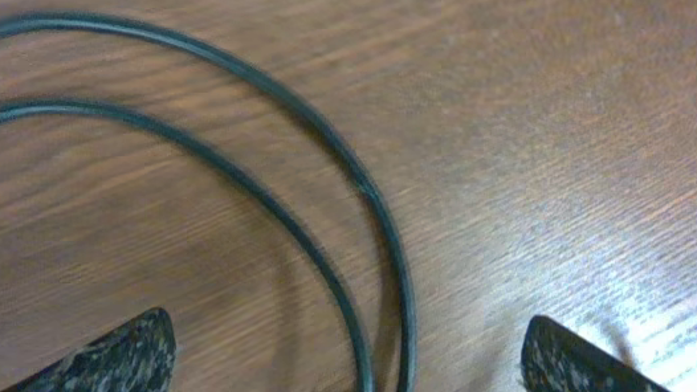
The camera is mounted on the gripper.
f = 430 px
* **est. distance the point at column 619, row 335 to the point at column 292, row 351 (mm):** 136
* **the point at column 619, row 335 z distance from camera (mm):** 178
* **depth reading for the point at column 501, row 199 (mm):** 173
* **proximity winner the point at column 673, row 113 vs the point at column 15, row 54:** point at column 15, row 54
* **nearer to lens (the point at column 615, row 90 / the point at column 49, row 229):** point at column 49, row 229
